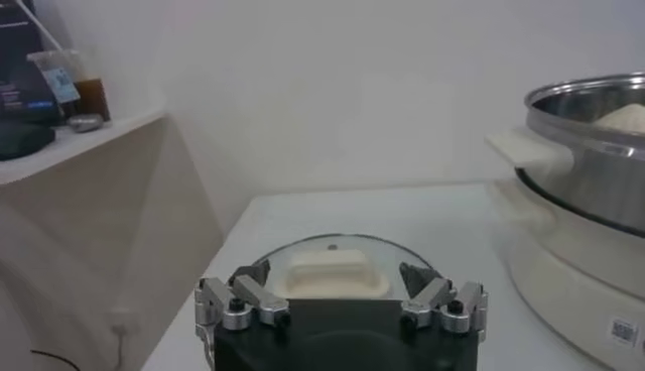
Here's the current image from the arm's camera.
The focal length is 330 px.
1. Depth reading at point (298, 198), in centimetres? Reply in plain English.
The picture puts point (298, 198) at a depth of 68.7 cm.
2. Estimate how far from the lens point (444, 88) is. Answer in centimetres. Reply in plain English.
The depth of point (444, 88) is 59.5 cm.
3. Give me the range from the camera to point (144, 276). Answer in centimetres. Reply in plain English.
Seen from the camera, point (144, 276) lies at a depth of 88.3 cm.
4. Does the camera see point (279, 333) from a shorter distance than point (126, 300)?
Yes
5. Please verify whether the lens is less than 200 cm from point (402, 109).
Yes
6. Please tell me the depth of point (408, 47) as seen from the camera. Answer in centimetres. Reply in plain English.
The distance between the lens and point (408, 47) is 57.8 cm.
